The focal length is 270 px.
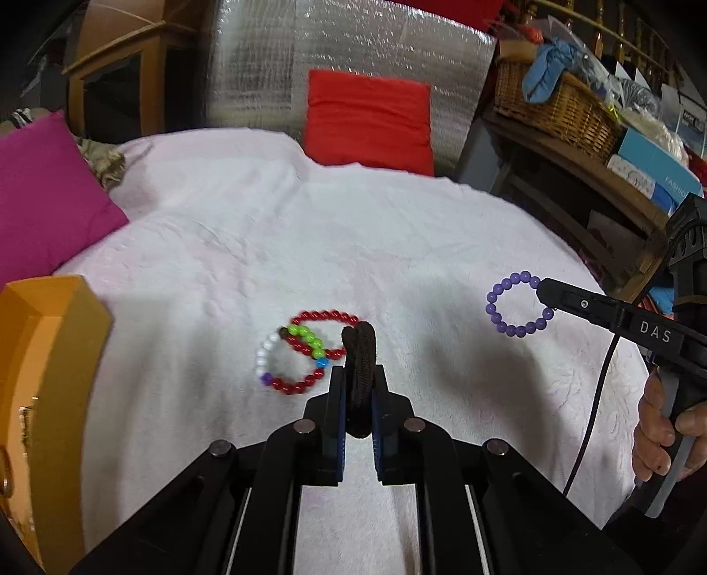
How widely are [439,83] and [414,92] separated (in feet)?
0.429

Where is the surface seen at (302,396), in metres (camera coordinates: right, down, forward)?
(-0.038, 0.069, 0.194)

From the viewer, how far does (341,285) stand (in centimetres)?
27.5

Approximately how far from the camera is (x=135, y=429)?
0.452ft

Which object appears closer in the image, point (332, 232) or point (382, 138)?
point (332, 232)

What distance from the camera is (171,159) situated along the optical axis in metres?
0.397

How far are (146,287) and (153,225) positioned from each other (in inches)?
6.04

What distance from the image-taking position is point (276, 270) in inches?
10.97

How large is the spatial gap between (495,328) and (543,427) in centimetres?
12.2

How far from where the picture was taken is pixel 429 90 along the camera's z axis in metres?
0.707

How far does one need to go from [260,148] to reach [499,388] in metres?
0.566

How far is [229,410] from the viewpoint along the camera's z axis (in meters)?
0.172

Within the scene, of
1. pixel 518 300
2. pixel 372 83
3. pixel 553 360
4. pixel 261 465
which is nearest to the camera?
pixel 261 465

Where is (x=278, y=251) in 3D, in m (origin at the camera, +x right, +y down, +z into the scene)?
(-0.086, -0.061, 0.303)

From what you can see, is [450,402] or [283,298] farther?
[283,298]

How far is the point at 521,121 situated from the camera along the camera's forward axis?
562mm

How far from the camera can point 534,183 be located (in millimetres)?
847

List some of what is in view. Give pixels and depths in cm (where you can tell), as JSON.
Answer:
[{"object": "bed", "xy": [309, 248], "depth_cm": 31.2}, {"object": "pink cushion", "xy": [40, 199]}, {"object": "red bead bracelet", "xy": [325, 330]}, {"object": "red cushion", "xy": [369, 122], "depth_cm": 66.4}, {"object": "dark brown braided bracelet", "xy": [360, 372]}, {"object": "orange box", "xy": [49, 376]}]
